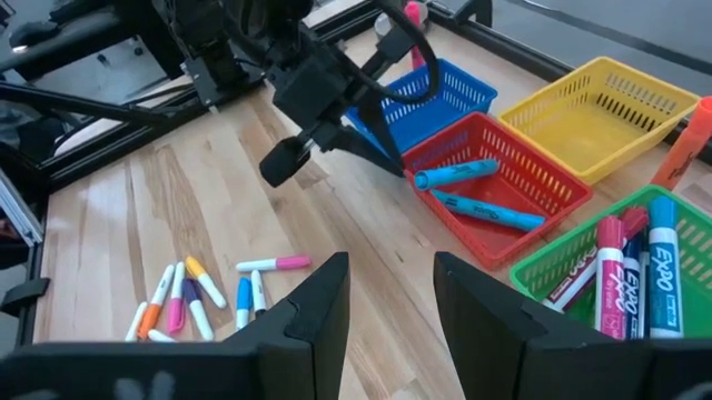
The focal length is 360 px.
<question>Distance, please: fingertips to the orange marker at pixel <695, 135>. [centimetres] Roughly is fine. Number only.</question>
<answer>30</answer>
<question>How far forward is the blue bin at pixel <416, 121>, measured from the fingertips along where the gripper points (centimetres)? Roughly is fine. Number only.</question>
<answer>40</answer>
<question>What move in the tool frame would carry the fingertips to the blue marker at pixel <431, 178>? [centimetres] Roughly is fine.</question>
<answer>6 to the right, 5 down and 25 forward</answer>
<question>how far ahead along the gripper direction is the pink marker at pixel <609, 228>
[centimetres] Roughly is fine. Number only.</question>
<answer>16</answer>
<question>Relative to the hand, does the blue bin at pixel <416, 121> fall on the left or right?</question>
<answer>right</answer>
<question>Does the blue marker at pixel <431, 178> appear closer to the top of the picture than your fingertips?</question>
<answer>yes</answer>
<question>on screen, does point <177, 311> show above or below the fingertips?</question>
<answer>below</answer>
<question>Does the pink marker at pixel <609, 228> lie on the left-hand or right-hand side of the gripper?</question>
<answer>right</answer>
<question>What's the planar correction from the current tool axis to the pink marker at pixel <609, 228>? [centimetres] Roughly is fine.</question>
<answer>19 to the right and 6 down</answer>
